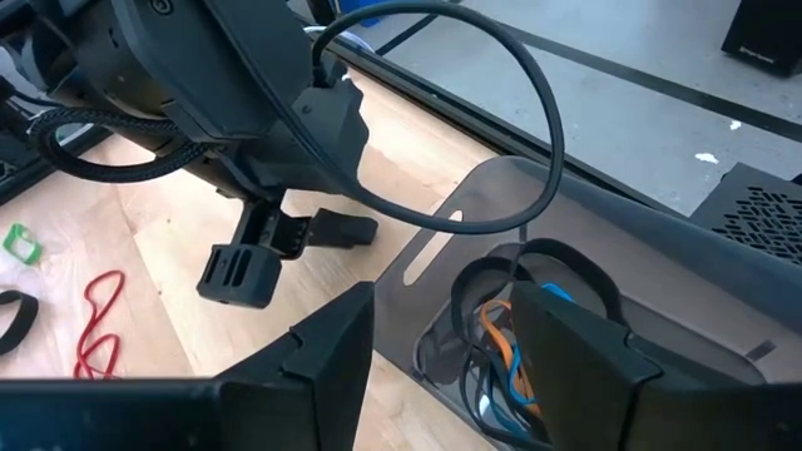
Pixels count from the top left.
In the camera picture, the vertical way to aim at the smoky bin near (702,301) is down.
Measured against the claw, the smoky bin near (702,301) lies right.
Only counting the approach direction, the smoky bin near (702,301) is forward of the fingertip plane by 11 cm.
